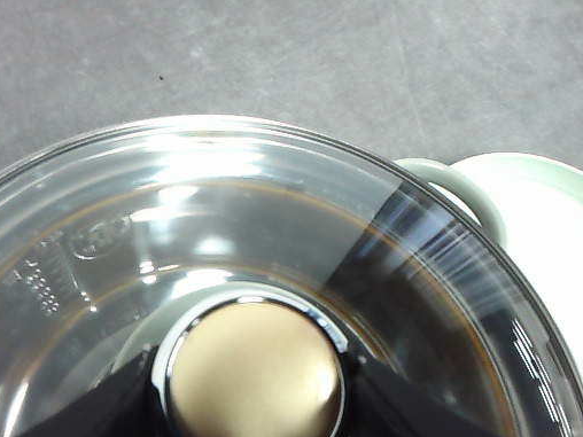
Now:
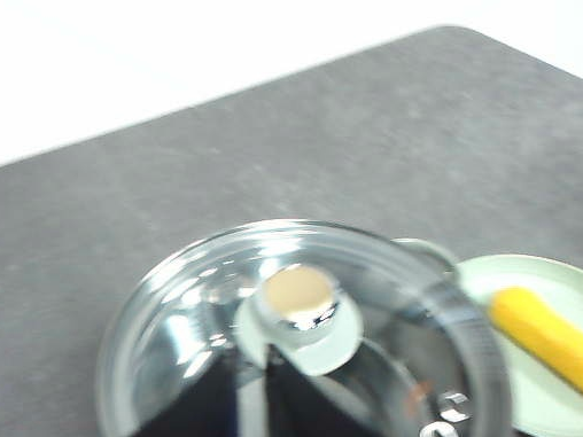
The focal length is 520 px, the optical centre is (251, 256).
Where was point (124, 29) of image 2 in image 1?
out of view
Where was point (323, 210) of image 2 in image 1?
[258, 64]
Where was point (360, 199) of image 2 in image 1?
[312, 48]
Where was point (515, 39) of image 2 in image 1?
out of view
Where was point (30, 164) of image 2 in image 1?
out of view
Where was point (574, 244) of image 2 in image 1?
[579, 136]
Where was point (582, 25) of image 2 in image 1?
out of view
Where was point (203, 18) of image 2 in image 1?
out of view
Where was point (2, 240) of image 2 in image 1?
out of view
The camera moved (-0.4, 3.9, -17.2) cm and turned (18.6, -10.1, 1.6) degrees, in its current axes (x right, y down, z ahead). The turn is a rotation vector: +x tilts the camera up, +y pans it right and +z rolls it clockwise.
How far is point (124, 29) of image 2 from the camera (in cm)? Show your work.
Same point in image 1: out of view, so can't triangulate
Estimated depth: about 69.7 cm
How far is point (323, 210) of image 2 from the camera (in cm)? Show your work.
Same point in image 1: (258, 64)
Lens distortion: small
Corrected for the turn = (258, 64) rotated by (-18.6, 10.1, -1.6) degrees = (345, 238)
Disparity in y = 238 - 210 = 28 px
Pixels from centre = 238 - 256 = -18 px
Depth = (focal length * move down - pixels from centre * move ahead) / disparity = (520 * 3.9 - (-18) * (-17.2)) / 28 = (2028 - 309.6) / 28 = 1718.4 / 28 = 61.4 cm
